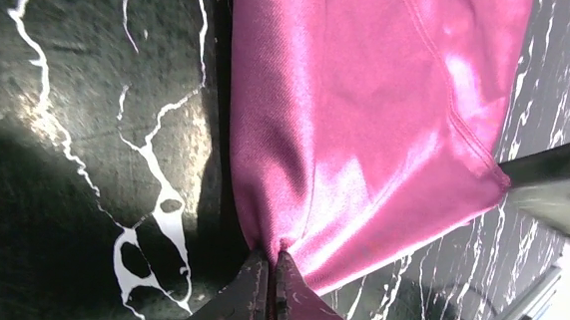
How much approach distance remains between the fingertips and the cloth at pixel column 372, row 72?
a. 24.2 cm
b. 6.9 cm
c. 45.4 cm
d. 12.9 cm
b.
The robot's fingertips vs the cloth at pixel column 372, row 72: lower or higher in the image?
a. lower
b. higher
a.
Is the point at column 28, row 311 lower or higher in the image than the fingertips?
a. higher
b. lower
b.
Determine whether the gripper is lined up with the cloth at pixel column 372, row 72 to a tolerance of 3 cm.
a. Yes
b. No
b.
